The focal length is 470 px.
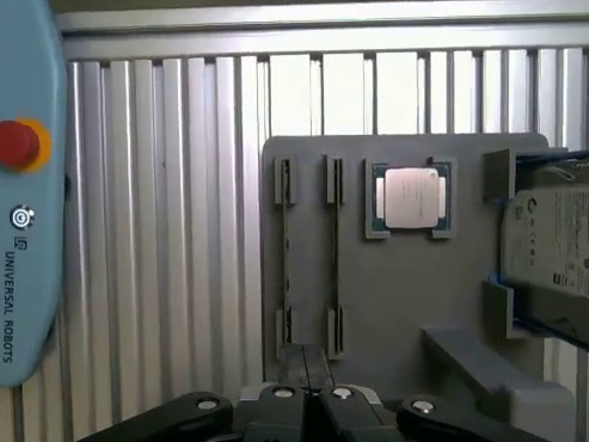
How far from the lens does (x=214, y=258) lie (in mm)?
356

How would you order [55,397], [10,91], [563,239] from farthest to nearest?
1. [55,397]
2. [10,91]
3. [563,239]

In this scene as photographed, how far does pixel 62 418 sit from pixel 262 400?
32.2 cm

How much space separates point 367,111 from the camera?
0.36 meters

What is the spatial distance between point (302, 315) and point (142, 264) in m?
0.13

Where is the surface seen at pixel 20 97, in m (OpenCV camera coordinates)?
(-0.185, -0.084, 0.304)

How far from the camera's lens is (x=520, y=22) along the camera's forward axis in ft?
1.18

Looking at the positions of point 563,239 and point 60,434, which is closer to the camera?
point 563,239

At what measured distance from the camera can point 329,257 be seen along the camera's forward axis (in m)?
0.35

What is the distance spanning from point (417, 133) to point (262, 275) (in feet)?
0.52

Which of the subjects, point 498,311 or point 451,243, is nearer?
point 498,311

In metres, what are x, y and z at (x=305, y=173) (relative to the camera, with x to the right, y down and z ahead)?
(0.008, -0.035, 0.349)

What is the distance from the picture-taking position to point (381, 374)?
0.35 meters

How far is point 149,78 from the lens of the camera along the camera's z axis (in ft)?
1.14

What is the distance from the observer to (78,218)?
350mm

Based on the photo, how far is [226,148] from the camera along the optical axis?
13.88 inches

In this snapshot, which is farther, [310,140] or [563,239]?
[310,140]

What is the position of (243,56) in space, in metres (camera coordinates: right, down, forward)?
(-0.039, -0.124, 0.353)

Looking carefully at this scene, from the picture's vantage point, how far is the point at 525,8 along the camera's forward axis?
1.170ft

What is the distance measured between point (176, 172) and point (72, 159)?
0.08 meters

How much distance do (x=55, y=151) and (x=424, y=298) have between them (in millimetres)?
282

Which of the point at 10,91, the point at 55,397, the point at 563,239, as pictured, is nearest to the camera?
the point at 563,239

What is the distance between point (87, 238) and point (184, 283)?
3.25 inches
